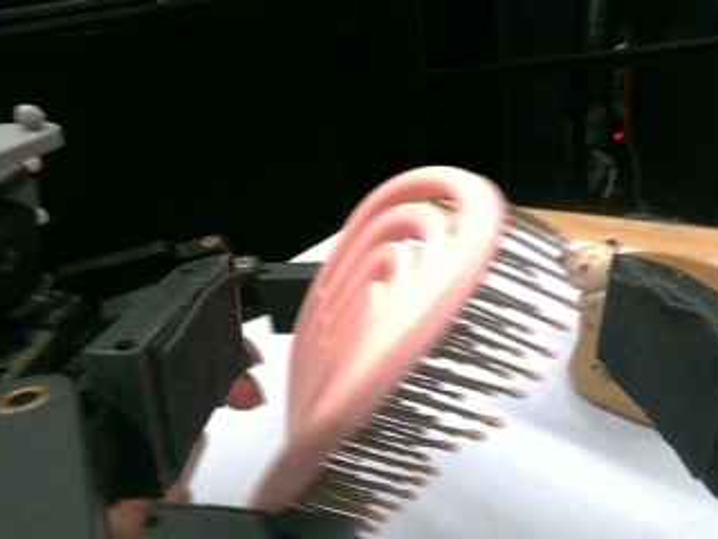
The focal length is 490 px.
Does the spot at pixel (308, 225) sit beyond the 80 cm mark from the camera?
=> yes
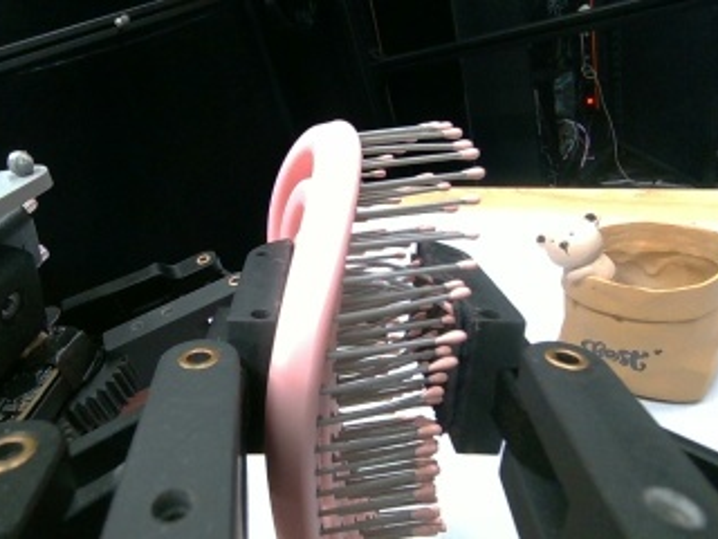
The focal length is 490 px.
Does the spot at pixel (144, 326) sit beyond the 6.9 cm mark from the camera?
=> yes
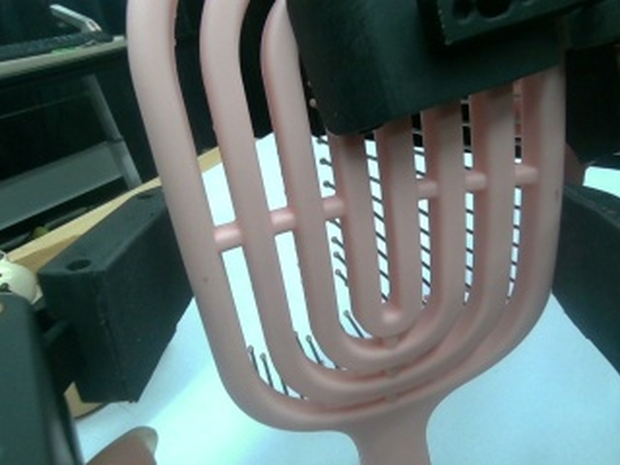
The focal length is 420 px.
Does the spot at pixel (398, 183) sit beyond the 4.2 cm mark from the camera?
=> yes
